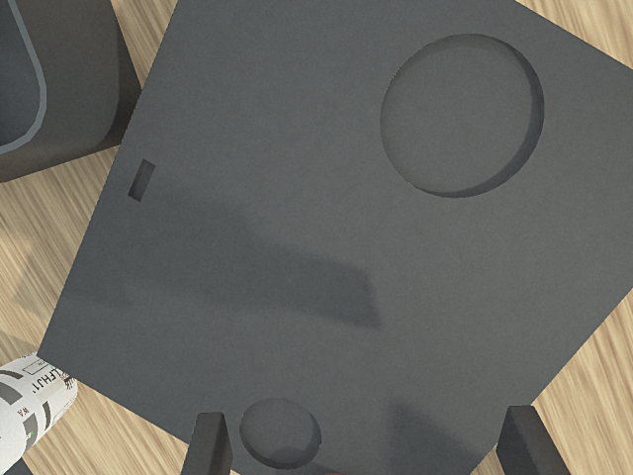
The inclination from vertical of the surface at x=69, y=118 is 0 deg.
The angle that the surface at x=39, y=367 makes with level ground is 85 deg.
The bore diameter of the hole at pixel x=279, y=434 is 37 mm.
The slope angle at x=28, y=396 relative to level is 88 deg.
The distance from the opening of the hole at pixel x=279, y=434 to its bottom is 4 mm.
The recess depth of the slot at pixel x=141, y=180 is 4 mm.
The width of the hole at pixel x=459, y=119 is 54 mm.
